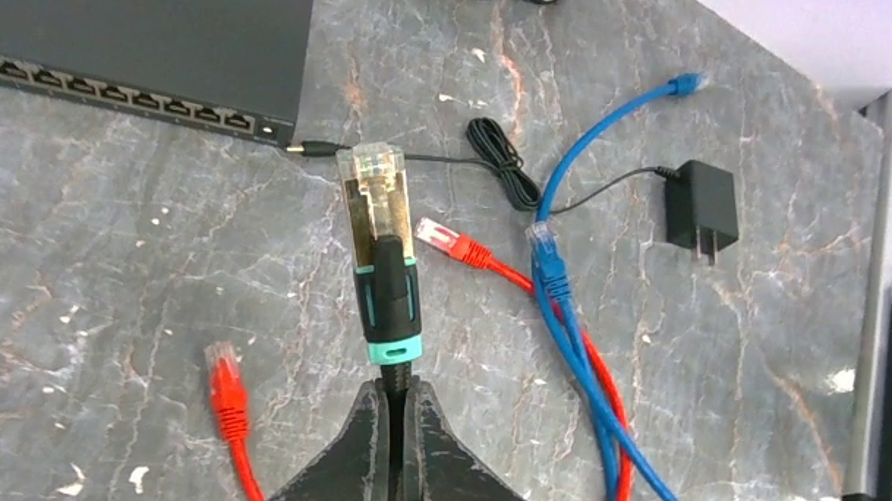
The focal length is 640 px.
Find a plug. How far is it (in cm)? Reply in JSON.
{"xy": [702, 217], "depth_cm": 38.1}
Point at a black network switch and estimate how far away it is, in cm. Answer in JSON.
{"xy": [158, 41], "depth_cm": 30.6}
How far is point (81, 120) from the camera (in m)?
0.305
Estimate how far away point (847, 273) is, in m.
0.446
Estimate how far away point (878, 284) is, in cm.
45.1
